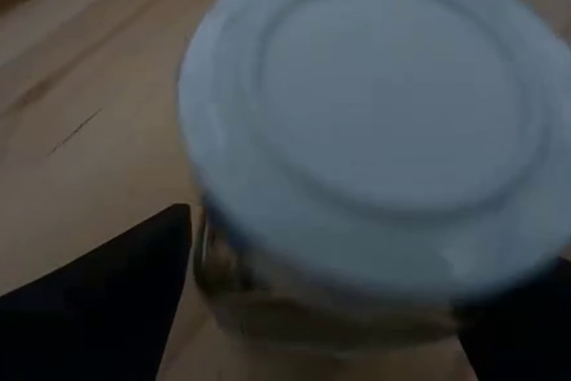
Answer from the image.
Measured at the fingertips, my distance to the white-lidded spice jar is 71 mm.
